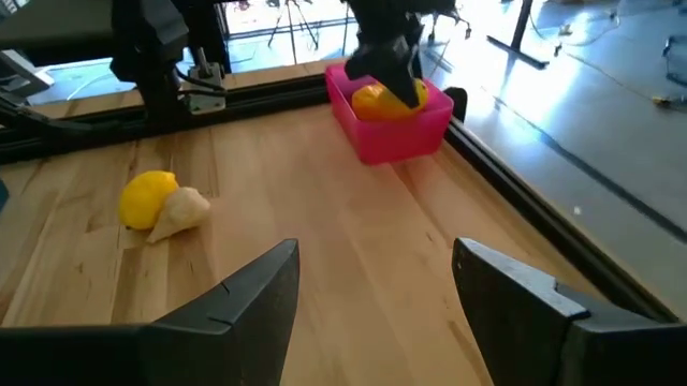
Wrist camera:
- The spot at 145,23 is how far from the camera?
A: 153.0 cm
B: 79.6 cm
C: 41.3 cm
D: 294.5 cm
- C: 41.3 cm
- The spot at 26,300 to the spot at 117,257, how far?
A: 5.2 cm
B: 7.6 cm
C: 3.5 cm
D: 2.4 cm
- B: 7.6 cm
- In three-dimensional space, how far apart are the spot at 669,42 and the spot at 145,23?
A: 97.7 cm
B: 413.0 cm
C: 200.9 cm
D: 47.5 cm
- B: 413.0 cm
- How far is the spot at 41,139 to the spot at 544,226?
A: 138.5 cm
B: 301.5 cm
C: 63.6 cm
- C: 63.6 cm
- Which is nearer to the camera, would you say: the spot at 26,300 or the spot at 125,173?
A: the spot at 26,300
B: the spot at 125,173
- A: the spot at 26,300
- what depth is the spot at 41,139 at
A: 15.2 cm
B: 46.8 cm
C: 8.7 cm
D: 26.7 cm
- B: 46.8 cm
